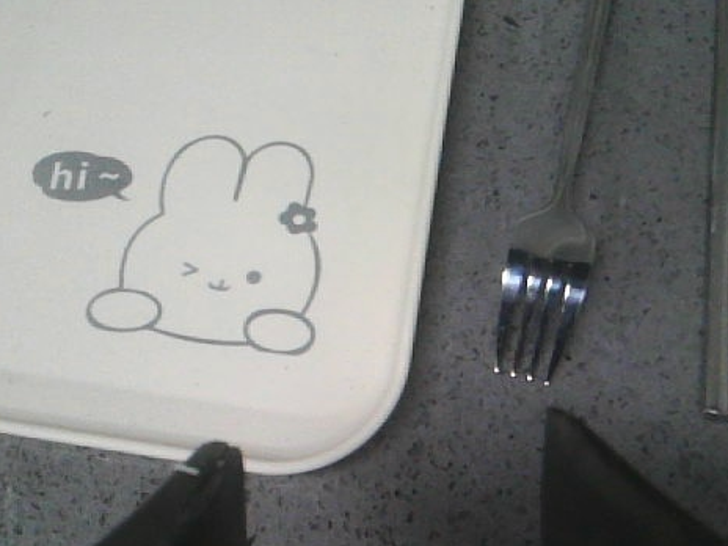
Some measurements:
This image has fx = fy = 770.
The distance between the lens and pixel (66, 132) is 0.257 m.
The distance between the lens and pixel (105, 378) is 0.221 m.
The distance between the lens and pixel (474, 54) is 0.267 m.
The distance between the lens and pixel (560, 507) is 0.105 m.
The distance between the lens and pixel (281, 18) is 0.275 m.
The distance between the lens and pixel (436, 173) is 0.242 m.
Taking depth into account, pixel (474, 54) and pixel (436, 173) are 0.053 m apart.
